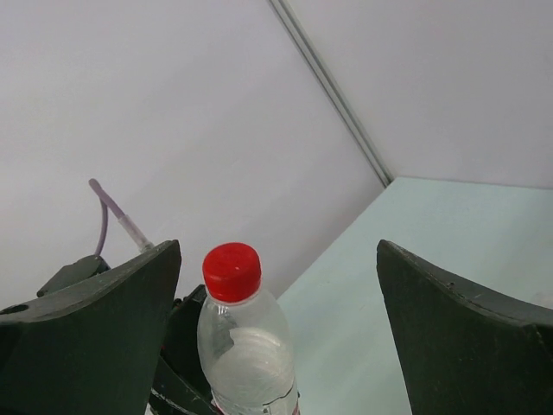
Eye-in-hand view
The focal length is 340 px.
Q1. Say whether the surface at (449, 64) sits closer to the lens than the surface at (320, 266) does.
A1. yes

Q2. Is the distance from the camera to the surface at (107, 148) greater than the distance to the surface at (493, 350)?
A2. yes

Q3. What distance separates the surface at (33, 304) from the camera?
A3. roughly 81 millimeters

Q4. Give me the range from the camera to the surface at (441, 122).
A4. roughly 717 millimeters

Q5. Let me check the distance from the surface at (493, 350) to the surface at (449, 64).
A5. roughly 663 millimeters

